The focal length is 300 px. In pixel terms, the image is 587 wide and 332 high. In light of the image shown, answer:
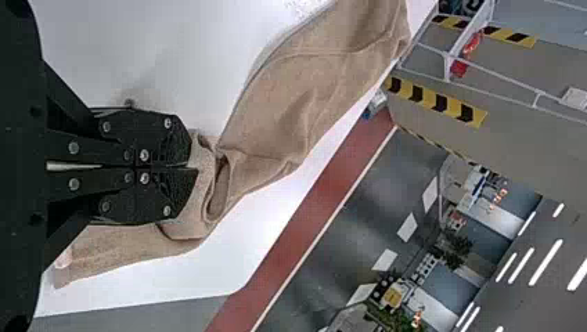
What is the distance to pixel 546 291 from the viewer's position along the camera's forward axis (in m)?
5.834

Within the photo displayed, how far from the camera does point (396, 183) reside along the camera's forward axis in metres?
4.372

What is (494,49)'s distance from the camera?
2134mm

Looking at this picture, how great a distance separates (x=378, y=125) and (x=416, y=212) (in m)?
4.597

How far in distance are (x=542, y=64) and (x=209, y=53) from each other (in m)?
2.435

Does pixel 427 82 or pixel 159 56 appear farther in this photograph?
pixel 427 82

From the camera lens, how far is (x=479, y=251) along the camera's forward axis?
478.28 inches

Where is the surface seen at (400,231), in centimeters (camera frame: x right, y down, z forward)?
(225.1, 146.9, 657.0)

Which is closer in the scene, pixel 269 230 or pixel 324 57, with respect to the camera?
pixel 324 57

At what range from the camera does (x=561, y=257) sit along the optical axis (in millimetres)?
6187

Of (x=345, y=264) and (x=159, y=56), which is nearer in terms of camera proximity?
(x=159, y=56)

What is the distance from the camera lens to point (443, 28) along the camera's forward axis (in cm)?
229.5

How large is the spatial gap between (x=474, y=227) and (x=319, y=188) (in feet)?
40.438

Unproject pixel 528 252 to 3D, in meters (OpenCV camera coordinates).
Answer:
(6.703, 2.559, 8.671)

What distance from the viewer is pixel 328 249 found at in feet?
11.751

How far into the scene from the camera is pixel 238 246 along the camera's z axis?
568 mm

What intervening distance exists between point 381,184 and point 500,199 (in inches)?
392.61
